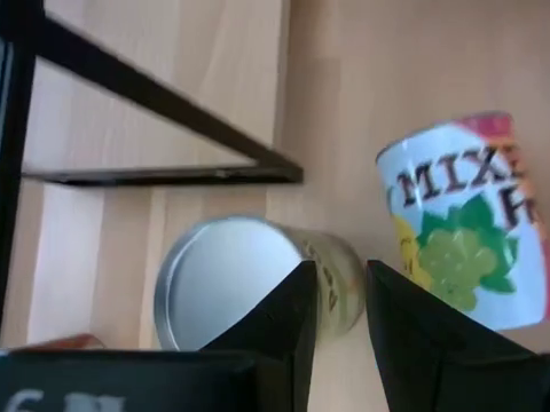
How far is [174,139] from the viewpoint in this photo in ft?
0.743

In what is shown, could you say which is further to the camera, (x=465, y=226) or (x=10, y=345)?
(x=10, y=345)

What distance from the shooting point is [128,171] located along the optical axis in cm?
23.8

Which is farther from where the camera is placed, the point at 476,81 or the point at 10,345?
the point at 10,345

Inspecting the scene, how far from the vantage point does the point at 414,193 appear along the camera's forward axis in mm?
154

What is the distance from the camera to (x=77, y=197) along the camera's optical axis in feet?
1.037

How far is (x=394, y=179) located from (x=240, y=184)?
0.119m

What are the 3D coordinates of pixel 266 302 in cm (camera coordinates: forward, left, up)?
(7.7, 0.2, -2.0)

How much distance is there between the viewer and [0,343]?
32.8 cm

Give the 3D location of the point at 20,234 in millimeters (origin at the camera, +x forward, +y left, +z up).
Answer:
(337, 220, -24)

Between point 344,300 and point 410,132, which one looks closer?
point 344,300

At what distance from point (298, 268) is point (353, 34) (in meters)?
0.193

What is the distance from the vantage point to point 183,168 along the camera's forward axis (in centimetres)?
22.3

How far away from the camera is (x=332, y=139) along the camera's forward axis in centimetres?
23.3

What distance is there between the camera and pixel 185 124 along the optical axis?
13.0 cm

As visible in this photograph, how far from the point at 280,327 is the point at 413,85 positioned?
0.644 ft

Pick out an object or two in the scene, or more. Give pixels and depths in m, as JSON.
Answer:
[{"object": "green-red-white can", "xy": [473, 234], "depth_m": 0.139}]

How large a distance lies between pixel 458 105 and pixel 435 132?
7.2 centimetres
